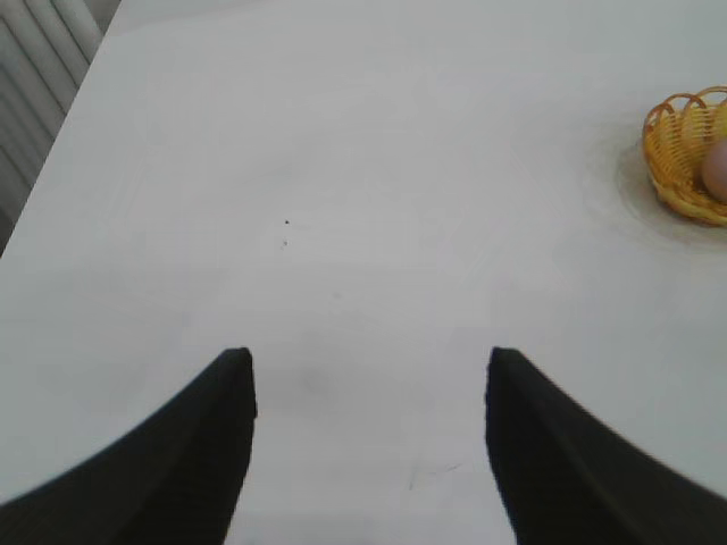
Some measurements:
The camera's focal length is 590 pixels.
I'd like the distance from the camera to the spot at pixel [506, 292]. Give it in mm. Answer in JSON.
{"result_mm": 395}
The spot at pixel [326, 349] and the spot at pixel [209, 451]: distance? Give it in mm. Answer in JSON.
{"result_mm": 280}
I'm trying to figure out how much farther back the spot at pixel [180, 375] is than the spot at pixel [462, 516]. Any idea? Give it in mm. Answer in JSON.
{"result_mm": 50}
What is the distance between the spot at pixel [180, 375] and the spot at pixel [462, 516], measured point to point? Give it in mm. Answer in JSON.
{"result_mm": 186}
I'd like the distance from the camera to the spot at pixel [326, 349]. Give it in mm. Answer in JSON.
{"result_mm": 372}
